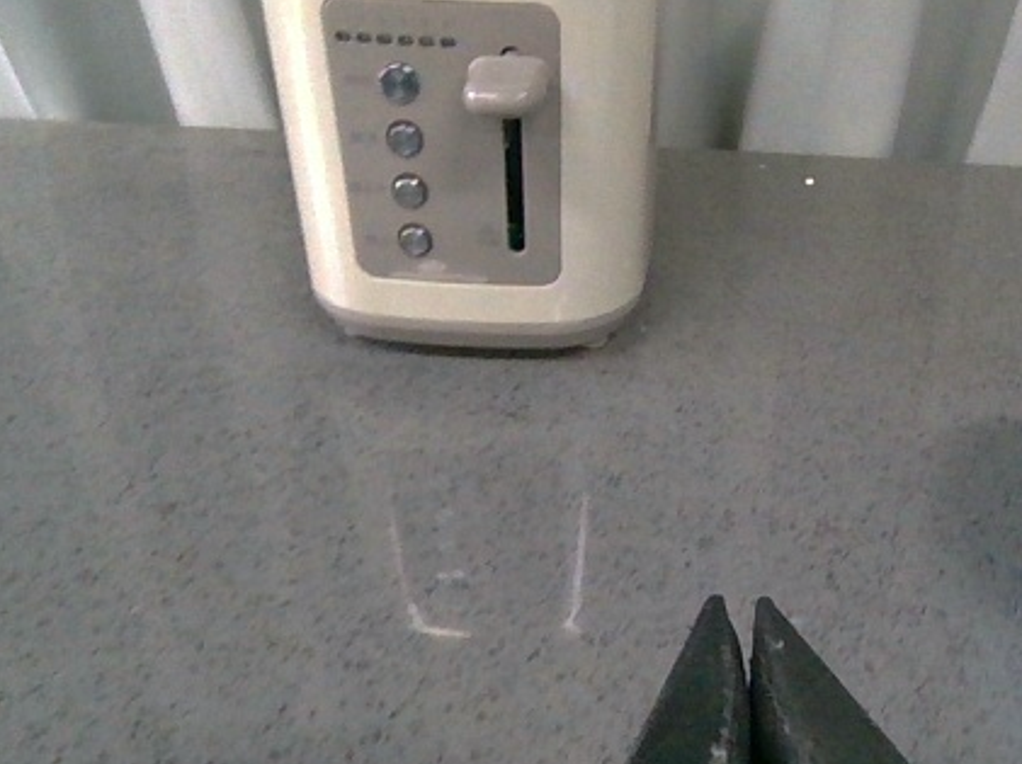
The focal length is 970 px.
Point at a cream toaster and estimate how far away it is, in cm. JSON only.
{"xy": [469, 103], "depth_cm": 32.5}
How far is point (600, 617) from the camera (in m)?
0.31
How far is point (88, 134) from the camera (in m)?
0.66
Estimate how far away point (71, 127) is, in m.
0.67
